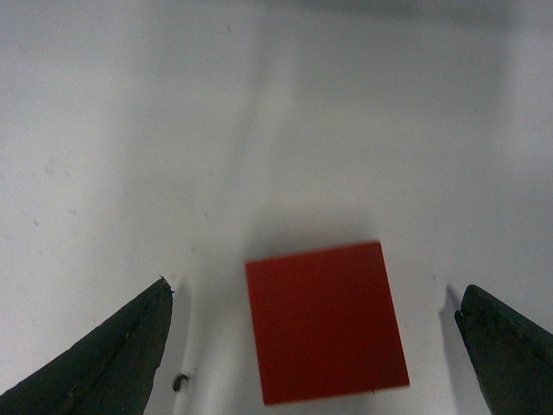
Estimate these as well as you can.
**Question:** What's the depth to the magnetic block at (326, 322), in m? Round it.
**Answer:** 0.09 meters

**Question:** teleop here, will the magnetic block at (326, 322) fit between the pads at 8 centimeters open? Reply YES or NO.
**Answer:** YES

